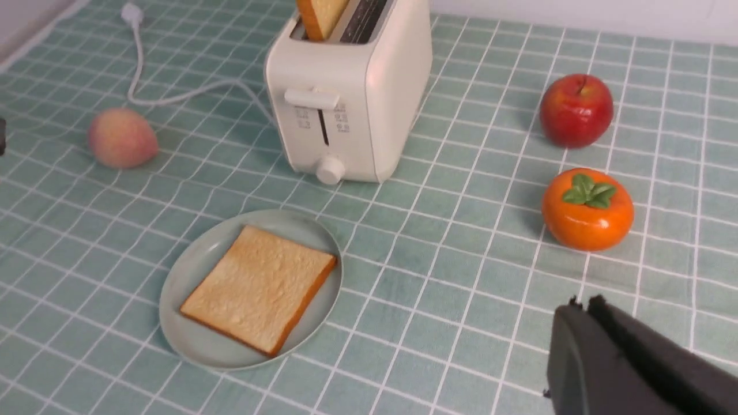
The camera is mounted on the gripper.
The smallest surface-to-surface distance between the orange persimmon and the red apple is 80 mm.
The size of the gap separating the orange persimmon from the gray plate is 205 mm.
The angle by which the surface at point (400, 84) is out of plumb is 1 degree.
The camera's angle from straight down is 42 degrees.
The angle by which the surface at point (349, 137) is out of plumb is 1 degree.
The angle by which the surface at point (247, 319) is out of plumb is 88 degrees.
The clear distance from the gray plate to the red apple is 270 mm.
